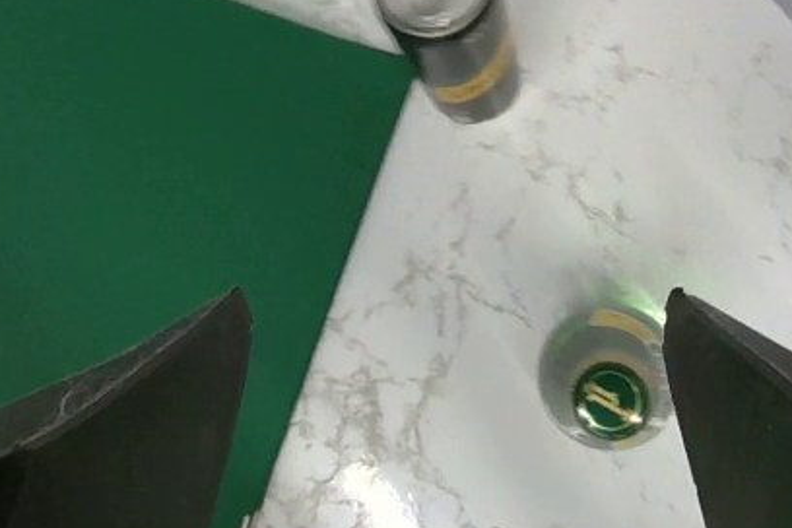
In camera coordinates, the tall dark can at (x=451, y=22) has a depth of 12.5 inches.
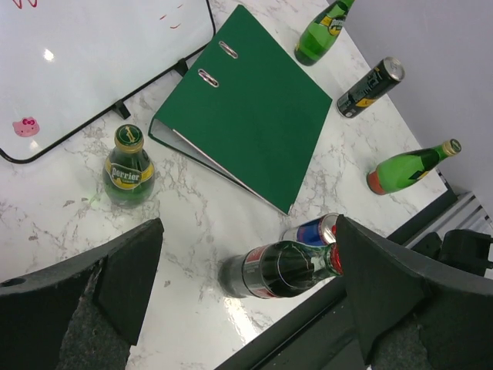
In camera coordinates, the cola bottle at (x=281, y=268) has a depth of 12.0 inches.
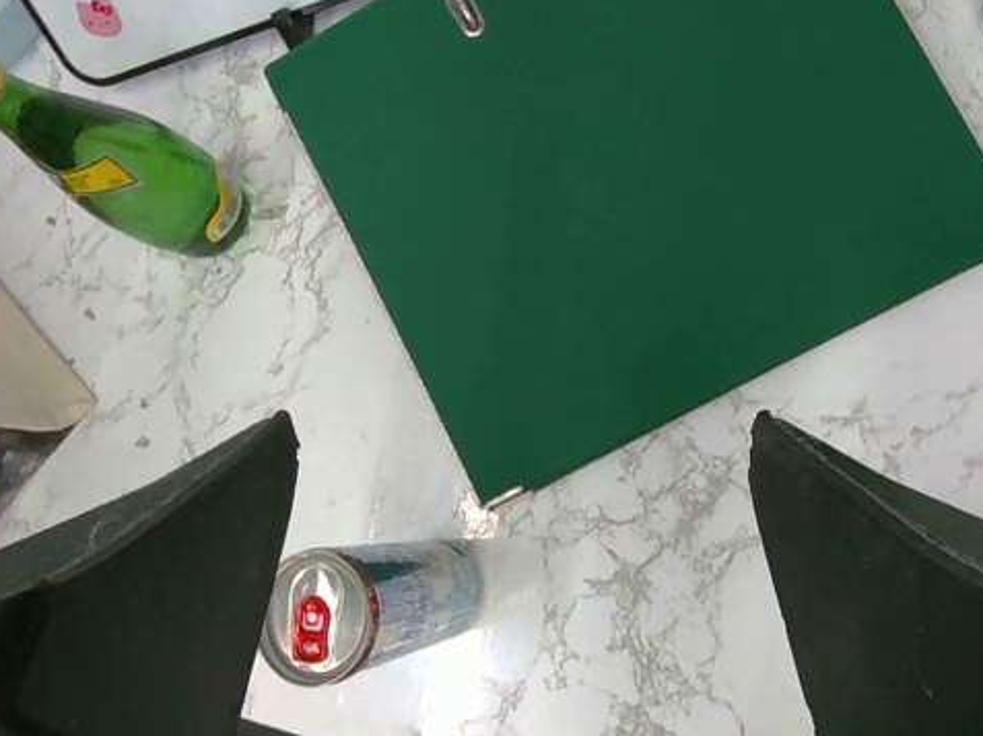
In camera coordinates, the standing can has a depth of 12.2 inches.
